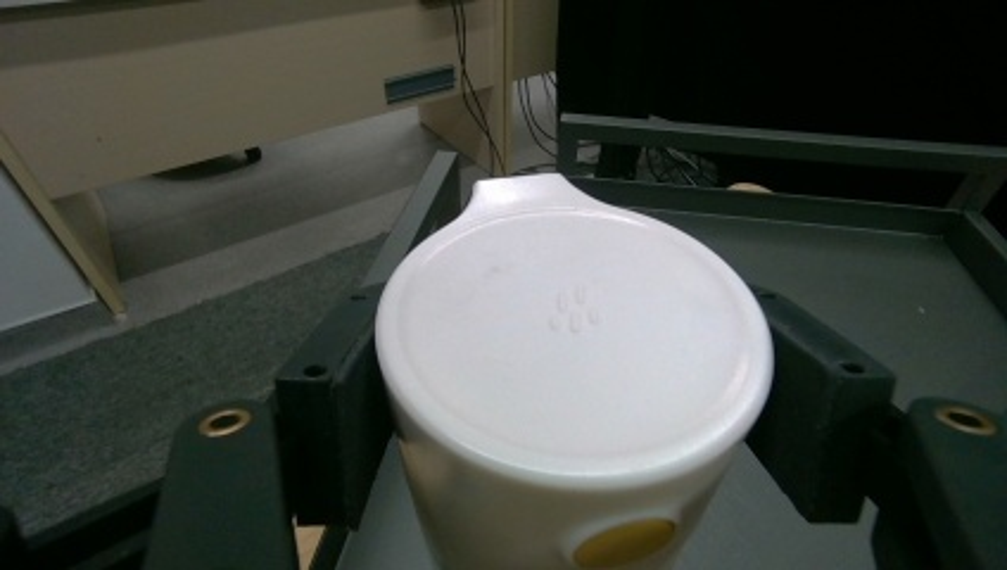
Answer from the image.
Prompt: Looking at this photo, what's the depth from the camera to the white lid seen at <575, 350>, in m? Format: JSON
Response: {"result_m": 0.075}

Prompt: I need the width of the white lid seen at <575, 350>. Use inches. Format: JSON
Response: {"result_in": 2.3}

